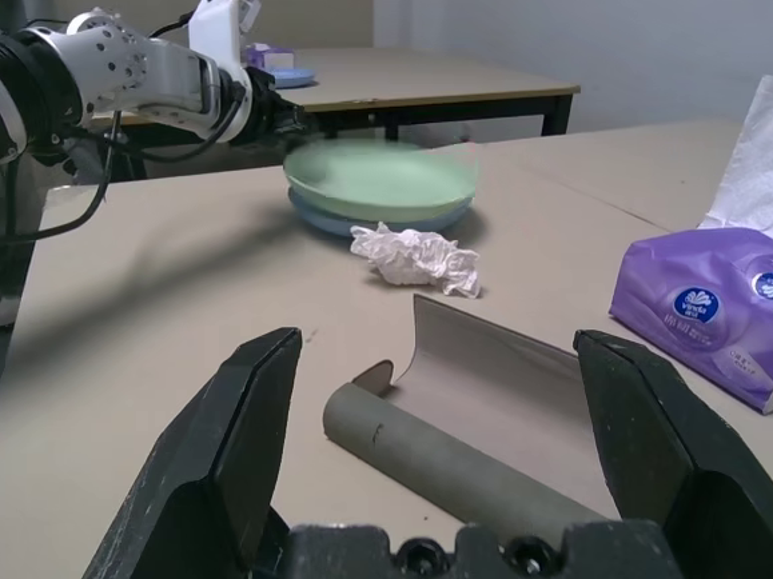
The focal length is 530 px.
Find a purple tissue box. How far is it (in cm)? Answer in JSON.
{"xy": [724, 298], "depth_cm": 30.9}
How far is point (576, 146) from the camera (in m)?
0.850
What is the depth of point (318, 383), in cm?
31.2
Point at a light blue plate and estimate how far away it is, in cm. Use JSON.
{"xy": [334, 224], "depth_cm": 48.4}
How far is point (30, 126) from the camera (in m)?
0.309
